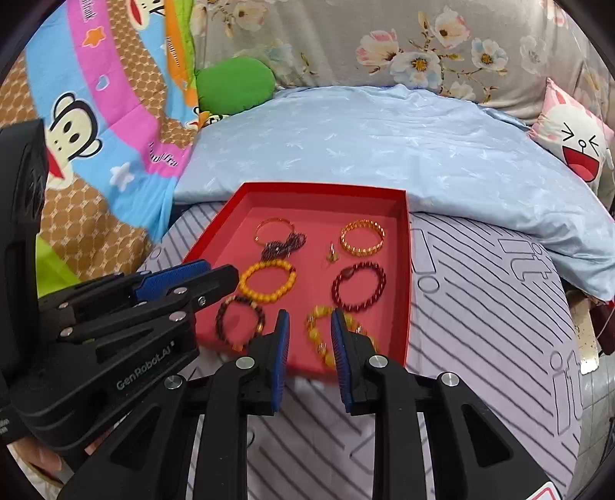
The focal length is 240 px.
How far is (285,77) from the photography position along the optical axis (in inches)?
32.70

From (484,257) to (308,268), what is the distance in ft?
0.774

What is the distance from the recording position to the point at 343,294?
252 mm

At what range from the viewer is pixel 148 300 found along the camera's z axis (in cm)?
11.9

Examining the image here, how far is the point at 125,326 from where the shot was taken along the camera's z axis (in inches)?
2.63

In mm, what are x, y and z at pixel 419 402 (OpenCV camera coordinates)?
(37, 48, 63)

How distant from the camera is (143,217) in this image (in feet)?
1.210

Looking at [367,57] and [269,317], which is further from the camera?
[367,57]

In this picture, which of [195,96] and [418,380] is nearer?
[418,380]

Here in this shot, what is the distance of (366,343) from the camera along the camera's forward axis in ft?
0.304

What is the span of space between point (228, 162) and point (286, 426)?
45.3 centimetres

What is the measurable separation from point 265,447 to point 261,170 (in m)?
0.398

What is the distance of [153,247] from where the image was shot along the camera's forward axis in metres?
0.384

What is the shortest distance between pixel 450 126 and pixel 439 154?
0.262m

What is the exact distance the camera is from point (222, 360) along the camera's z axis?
0.215 meters

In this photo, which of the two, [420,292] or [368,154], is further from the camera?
[368,154]

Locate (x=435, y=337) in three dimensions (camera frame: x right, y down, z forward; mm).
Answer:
(125, 77, 203)
